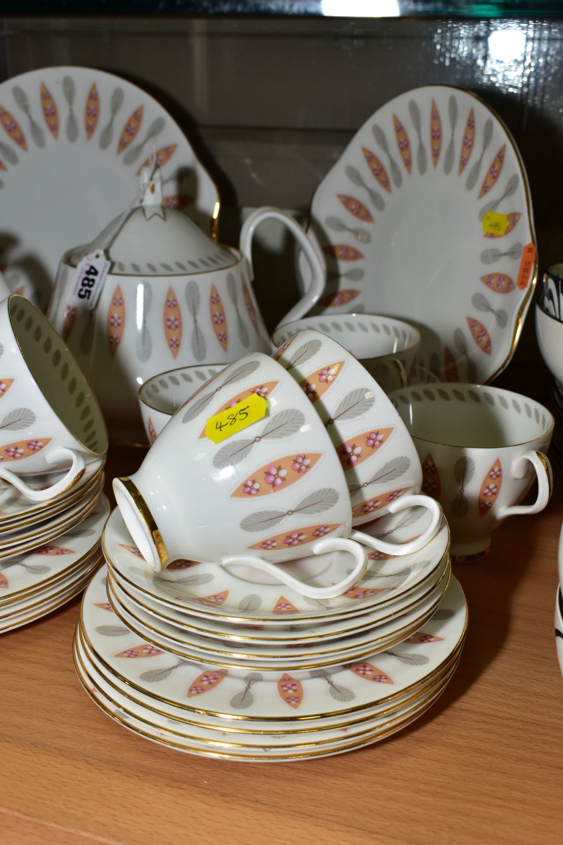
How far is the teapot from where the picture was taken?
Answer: 75.7 cm
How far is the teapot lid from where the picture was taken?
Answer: 77.3 cm
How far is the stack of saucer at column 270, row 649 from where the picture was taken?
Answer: 57.2 cm
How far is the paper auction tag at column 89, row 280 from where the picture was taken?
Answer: 76.6 cm
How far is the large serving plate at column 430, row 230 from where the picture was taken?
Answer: 85.7 cm
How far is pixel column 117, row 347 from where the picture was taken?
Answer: 76.7 cm
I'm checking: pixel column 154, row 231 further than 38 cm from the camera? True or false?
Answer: true
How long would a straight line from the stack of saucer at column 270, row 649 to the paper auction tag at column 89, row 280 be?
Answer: 29.7 cm
